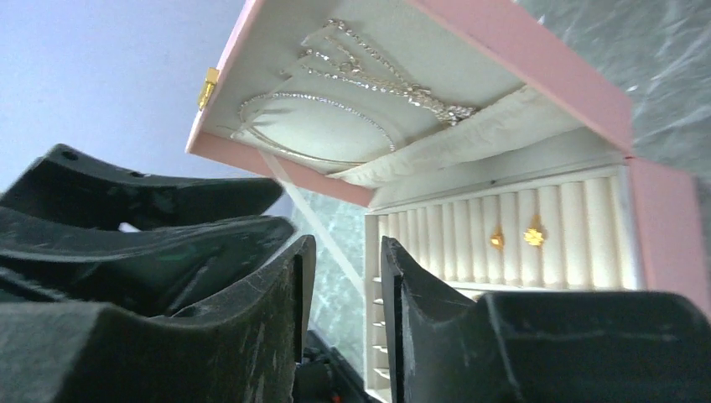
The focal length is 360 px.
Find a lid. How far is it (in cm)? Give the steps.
Pixel: (383, 91)
Edge pixels: (200, 102), (629, 102)
Size in pixels = 629 - 200 = 429 px
Actual size ≈ 21.6 cm
Depth = focal length * actual size / size in pixels = 360 * 21.6 / 429 = 18.1 cm
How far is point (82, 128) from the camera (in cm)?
58.2
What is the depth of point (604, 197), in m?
0.184
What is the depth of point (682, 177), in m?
0.195
